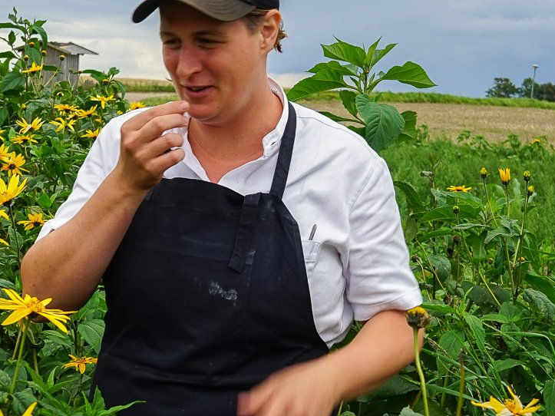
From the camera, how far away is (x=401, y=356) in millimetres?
1762

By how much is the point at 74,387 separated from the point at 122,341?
0.42 feet

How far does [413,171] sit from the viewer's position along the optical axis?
7.35 meters

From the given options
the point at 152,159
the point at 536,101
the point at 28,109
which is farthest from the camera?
the point at 536,101

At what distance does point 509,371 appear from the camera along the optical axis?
251 cm

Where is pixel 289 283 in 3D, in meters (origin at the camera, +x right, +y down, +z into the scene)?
(0.02, 0.12, 1.78)

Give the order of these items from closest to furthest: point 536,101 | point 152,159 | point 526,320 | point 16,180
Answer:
1. point 152,159
2. point 16,180
3. point 526,320
4. point 536,101

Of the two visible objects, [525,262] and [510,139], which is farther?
[510,139]

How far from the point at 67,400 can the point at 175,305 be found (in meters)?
0.22

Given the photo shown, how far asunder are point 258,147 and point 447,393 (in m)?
0.69

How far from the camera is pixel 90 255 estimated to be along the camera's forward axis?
174 centimetres

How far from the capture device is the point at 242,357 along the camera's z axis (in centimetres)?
178

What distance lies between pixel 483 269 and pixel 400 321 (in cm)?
110

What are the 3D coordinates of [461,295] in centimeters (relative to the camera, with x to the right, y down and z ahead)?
(46, 22, 276)

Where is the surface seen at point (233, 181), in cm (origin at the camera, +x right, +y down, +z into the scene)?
(-7, -4, 185)

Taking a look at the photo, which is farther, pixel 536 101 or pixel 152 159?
pixel 536 101

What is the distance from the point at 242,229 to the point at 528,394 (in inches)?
38.6

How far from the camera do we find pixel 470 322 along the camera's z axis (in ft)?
7.25

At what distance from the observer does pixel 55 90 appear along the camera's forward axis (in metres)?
5.44

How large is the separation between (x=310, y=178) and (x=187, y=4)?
0.35 meters

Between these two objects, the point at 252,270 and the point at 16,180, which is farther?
the point at 16,180

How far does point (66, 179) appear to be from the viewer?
3.52 m

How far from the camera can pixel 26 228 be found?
285cm
